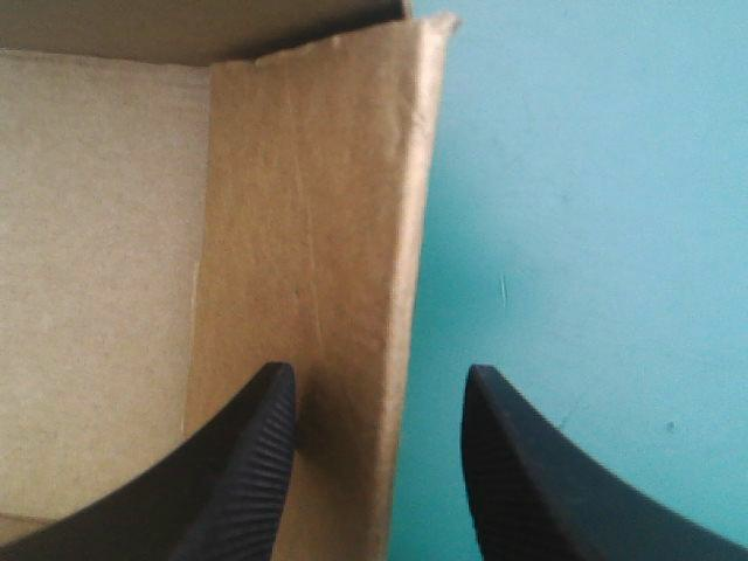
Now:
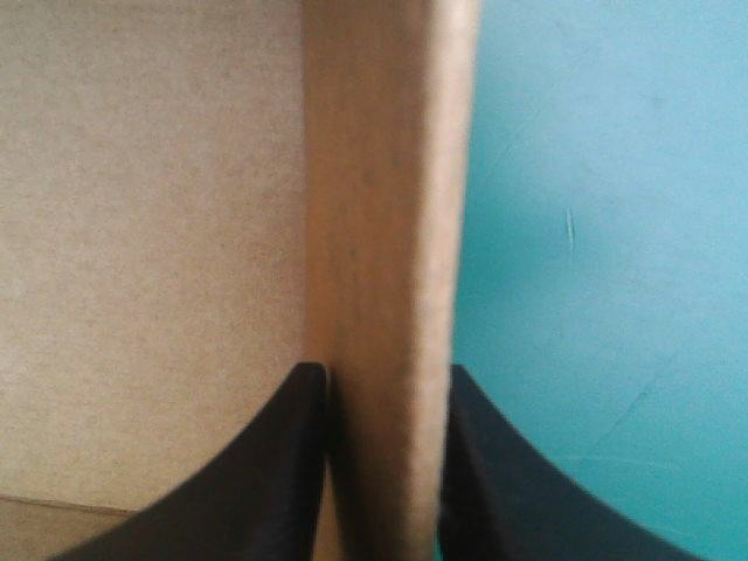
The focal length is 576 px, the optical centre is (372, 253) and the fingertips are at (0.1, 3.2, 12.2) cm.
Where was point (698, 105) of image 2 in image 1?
[598, 205]
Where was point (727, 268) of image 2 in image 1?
[621, 325]
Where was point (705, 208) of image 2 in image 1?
[604, 279]
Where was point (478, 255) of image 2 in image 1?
[428, 308]
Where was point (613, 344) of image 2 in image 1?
[536, 382]
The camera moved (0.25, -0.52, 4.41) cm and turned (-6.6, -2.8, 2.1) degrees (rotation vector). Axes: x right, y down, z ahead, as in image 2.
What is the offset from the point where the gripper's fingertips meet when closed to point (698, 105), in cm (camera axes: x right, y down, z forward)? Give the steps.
Same point in image 1: (598, 205)
Lens distortion: small
Without the rotation = (598, 205) rotated by (6.6, 2.8, -2.1) degrees = (632, 126)
Shift in x = 632 - 698 = -66 px
Pixels from centre = 632 - 372 = 260 px
Depth = (focal length · move right - pixels from centre · move ahead) / shift = (576 · 0.25 - 260 · 4.41) / (-66) = (144 - 1146.6) / (-66) = -1002.6 / (-66) = 15.2 cm
Right of the camera ≈ 8.4 cm
Down from the camera ≈ -3.9 cm
From the fingertips = (right, down, depth) - fingertips = (8.4, -3.9, 15.2) - (0.1, 3.2, 12.2) = (8.3, -7.1, 3.0) cm
Between the fingers? no
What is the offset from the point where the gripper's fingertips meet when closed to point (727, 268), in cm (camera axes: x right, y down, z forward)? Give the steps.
Same point in image 1: (621, 325)
Lens distortion: small
Without the rotation = (621, 325) rotated by (6.6, 2.8, -2.1) degrees = (655, 249)
Shift in x = 655 - 727 = -72 px
Pixels from centre = 655 - 372 = 283 px
Depth = (focal length · move right - pixels from centre · move ahead) / shift = (576 · 0.25 - 283 · 4.41) / (-72) = (144 - 1248.03) / (-72) = -1104.03 / (-72) = 15.3 cm
Right of the camera = (x - centre x) · depth / focal length = (727 - 372) · 15.3 / 576 = 9.4 cm
Down from the camera = (y - centre y) · depth / focal length = (268 - 253) · 15.3 / 576 = 0.4 cm
From the fingertips = (right, down, depth) - fingertips = (9.4, 0.4, 15.3) - (0.1, 3.2, 12.2) = (9.3, -2.8, 3.1) cm
Between the fingers? no
